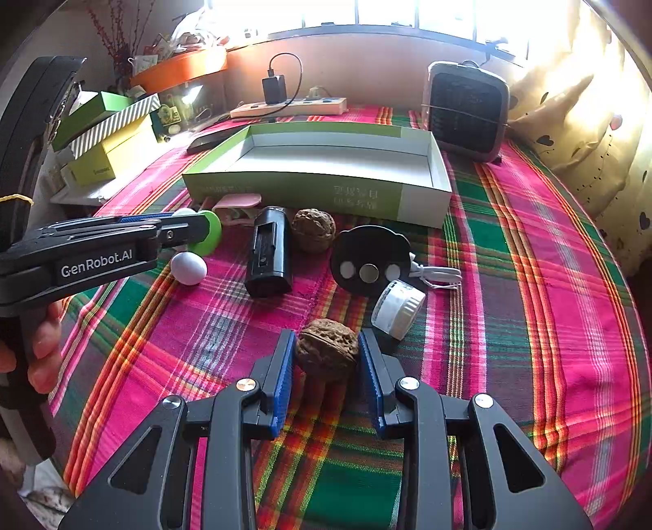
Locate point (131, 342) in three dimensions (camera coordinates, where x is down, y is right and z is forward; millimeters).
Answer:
(47, -132, 130)

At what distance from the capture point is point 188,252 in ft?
0.49

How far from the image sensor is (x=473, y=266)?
15.7 centimetres

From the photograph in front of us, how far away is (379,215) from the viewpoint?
0.19 meters

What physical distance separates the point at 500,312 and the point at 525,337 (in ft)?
0.08

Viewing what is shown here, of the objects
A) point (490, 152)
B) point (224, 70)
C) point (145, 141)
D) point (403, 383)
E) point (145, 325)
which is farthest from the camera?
point (224, 70)

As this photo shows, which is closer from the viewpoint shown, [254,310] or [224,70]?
[254,310]

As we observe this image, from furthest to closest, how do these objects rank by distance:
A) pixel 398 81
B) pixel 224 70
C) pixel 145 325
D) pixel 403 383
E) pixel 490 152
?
pixel 224 70 > pixel 398 81 > pixel 490 152 > pixel 145 325 > pixel 403 383

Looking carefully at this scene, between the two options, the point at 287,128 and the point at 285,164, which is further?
the point at 287,128

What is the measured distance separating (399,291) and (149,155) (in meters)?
0.58

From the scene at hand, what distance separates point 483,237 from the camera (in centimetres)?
17.6

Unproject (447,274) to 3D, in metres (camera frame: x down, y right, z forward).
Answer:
(0.001, 0.075, 0.140)

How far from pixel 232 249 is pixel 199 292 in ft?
0.14

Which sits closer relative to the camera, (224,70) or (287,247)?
(287,247)

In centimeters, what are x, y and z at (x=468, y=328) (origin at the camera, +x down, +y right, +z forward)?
(3.2, 8.4, 12.7)

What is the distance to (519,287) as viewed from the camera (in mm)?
142

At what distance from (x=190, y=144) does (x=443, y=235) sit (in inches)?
16.69

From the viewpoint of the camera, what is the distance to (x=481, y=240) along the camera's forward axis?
0.17 meters

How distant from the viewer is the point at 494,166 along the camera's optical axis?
0.891 ft

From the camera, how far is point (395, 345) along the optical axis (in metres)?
0.13

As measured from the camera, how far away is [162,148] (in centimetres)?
42.5

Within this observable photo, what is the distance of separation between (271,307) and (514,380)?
152mm

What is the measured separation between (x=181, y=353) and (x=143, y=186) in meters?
0.31
